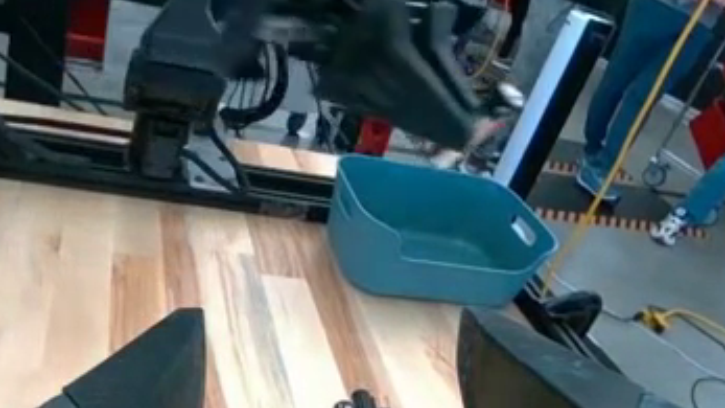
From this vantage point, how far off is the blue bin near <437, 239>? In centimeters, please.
Depth: 74.2 cm.
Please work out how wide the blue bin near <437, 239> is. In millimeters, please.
209 mm
